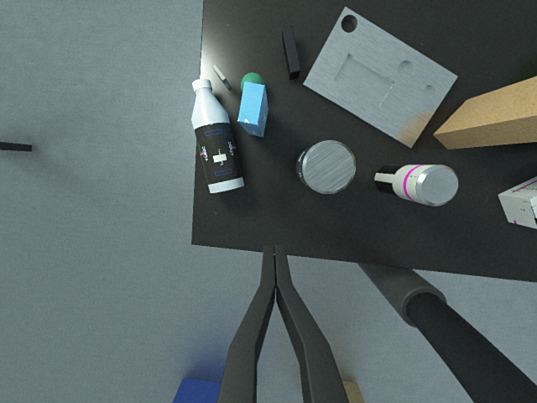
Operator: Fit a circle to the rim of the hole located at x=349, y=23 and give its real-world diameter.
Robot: 2.6 cm
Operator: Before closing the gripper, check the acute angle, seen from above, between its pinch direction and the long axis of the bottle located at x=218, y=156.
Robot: 78°
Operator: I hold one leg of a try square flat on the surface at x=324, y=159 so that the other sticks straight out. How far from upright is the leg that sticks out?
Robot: 0°
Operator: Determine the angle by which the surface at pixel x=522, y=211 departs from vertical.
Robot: 0°
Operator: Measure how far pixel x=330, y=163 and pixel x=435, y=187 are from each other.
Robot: 13.3 cm
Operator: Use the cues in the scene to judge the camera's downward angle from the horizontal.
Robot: 81°
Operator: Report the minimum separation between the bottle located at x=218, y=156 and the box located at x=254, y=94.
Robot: 2.6 cm
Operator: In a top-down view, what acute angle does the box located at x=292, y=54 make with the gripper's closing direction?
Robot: 78°
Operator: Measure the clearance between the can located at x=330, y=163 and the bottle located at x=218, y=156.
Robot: 9.6 cm
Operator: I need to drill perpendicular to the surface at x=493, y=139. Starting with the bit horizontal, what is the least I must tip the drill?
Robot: 0°
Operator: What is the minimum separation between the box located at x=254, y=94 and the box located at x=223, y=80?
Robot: 4.9 cm
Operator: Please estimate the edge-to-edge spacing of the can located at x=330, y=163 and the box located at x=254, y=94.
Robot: 7.4 cm
